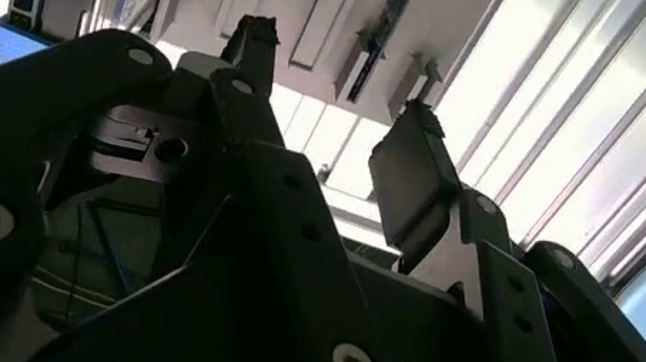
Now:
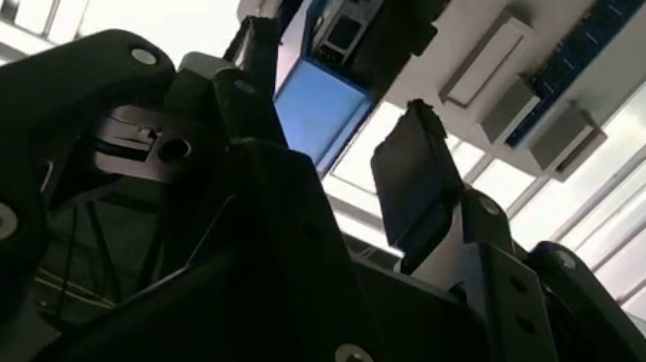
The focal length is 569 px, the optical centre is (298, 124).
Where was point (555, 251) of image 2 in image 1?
on the gripper
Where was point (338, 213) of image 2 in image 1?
hidden
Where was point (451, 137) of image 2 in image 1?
[315, 101]
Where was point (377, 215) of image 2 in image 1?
hidden
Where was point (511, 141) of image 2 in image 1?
[353, 97]
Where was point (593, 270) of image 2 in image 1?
hidden
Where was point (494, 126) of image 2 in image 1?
[339, 84]
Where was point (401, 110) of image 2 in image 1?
hidden
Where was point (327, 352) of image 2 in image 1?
on the gripper
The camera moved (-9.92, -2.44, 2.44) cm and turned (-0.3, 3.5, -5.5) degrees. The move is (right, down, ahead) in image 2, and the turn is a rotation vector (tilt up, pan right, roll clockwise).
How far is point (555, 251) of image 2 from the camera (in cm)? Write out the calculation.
Match in image 1: it moves with the camera, so can't triangulate
Depth ≈ 11.6 cm
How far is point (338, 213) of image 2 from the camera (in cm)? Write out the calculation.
Match in image 1: hidden, so can't triangulate
Depth ≈ 36.3 cm
